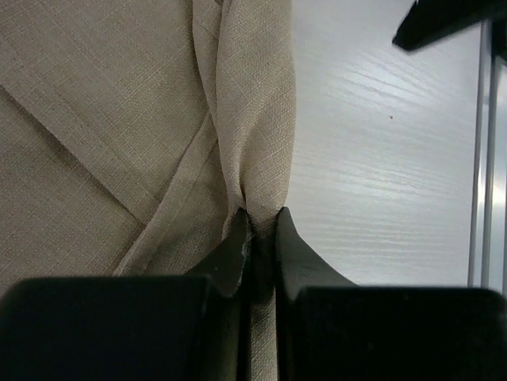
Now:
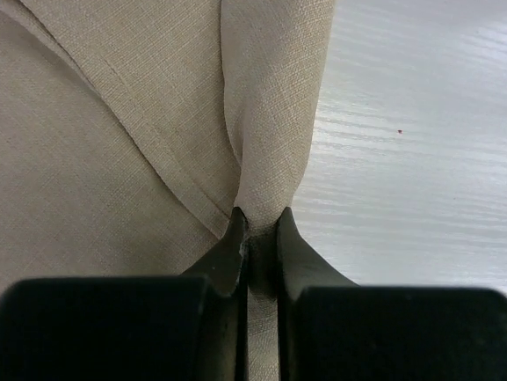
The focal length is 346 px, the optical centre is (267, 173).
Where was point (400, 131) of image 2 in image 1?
[391, 117]
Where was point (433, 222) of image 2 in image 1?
[413, 194]
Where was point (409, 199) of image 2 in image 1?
[398, 174]
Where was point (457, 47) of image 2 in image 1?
[424, 57]
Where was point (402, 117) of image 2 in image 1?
[393, 106]
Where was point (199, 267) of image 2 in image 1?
on the gripper
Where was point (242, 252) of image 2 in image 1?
on the gripper
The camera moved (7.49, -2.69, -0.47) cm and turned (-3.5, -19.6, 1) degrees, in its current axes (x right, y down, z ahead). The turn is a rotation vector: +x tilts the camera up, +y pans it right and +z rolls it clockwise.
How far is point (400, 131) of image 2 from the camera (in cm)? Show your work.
Match in image 1: (391, 117)
Lens distortion: small
Corrected for the turn = (391, 117) rotated by (3.5, 19.6, -1) degrees = (552, 76)
Parallax in x = 552 - 400 = 152 px
Pixels from centre = 552 - 267 = 285 px
Depth = (focal length × move right - pixels from centre × move ahead) / parallax = (346 × 7.49 - 285 × (-0.47)) / 152 = (2591.54 - (-133.95)) / 152 = 2725.49 / 152 = 17.9 cm
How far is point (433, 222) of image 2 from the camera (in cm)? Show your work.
Match in image 1: (413, 194)
Lens distortion: small
Corrected for the turn = (413, 194) rotated by (3.5, 19.6, -1) degrees = (584, 171)
Parallax in x = 584 - 433 = 151 px
Pixels from centre = 584 - 267 = 317 px
Depth = (focal length × move right - pixels from centre × move ahead) / parallax = (346 × 7.49 - 317 × (-0.47)) / 151 = (2591.54 - (-148.99)) / 151 = 2740.53 / 151 = 18.1 cm
